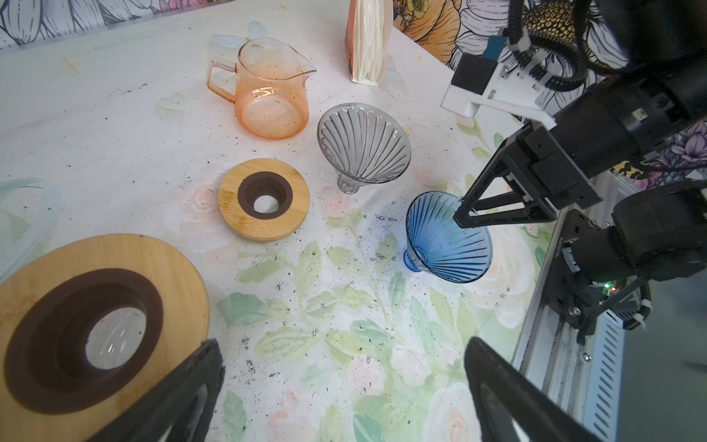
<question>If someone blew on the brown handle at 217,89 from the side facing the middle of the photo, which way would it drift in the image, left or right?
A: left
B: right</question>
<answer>A</answer>
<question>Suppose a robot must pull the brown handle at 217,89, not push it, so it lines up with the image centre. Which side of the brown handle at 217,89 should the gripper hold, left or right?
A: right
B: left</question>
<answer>A</answer>
